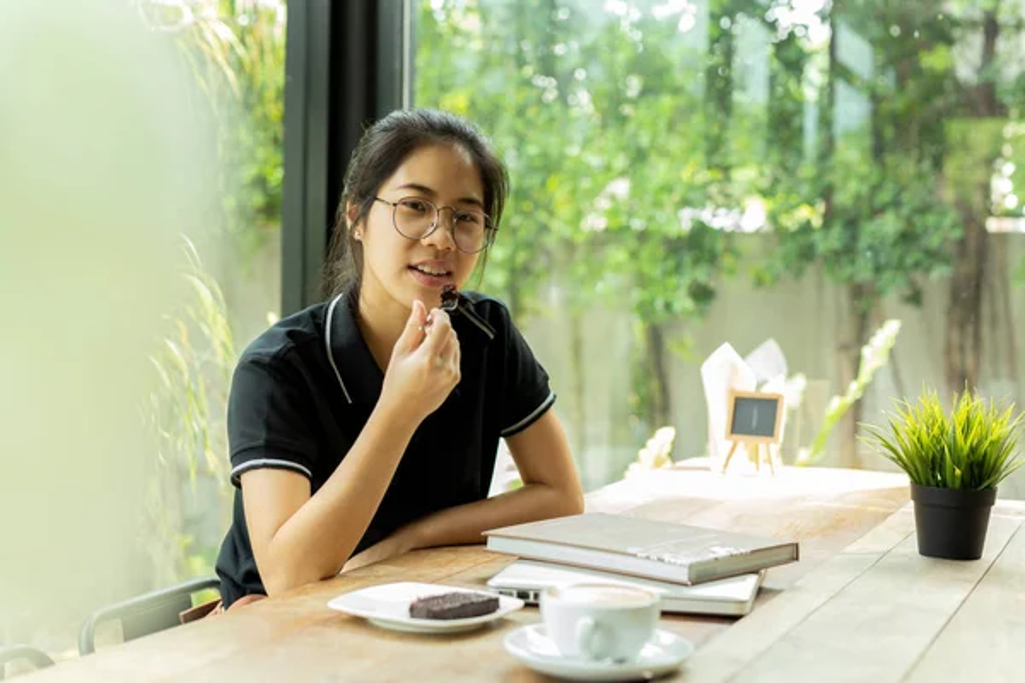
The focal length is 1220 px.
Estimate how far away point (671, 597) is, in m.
1.280
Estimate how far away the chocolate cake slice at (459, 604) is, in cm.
115.4
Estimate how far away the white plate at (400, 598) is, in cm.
119.2
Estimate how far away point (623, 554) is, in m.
1.354
